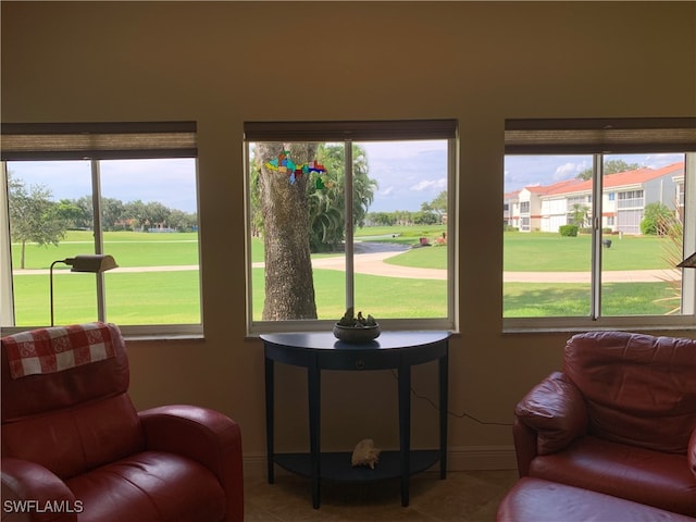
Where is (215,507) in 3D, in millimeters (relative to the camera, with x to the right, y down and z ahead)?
(-515, 960, 1871)

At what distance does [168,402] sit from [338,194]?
1578 mm

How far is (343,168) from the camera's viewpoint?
113 inches

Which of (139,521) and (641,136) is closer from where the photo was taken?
(139,521)

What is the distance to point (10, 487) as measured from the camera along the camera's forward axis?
1.49 meters

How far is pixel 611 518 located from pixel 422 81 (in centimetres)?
222

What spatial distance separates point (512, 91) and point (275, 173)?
144 cm

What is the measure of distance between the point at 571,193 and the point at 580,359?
109cm

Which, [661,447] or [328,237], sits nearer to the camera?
[661,447]

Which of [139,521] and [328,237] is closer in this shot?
[139,521]

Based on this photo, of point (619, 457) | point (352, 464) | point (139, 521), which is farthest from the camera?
point (352, 464)

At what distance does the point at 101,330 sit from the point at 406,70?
6.83ft

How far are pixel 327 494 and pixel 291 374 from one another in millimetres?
663

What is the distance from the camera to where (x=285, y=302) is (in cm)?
293

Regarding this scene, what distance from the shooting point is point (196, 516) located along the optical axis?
1805mm

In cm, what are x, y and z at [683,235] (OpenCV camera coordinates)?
(207, -16, 296)

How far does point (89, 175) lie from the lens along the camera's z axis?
9.37ft

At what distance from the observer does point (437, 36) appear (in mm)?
2707

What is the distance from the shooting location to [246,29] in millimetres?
2691

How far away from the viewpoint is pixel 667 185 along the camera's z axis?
116 inches

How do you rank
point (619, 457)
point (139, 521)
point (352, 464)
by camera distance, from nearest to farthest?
point (139, 521), point (619, 457), point (352, 464)

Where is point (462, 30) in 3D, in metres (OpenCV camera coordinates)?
(0.65, -1.30, 2.71)

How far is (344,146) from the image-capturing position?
9.36ft
